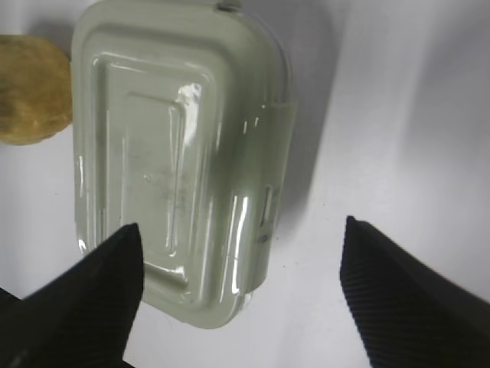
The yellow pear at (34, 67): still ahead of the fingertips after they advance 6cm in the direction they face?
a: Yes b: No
a: Yes
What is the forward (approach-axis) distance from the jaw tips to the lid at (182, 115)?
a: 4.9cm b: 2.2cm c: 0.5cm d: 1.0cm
a: 4.9cm
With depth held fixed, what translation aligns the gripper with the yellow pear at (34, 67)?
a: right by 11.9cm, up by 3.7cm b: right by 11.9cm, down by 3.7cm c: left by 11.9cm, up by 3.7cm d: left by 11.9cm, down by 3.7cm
c: left by 11.9cm, up by 3.7cm
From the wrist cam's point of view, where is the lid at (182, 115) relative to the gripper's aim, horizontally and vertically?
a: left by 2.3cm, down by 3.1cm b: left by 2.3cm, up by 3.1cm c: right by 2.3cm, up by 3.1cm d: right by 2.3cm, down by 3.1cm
b: left by 2.3cm, up by 3.1cm
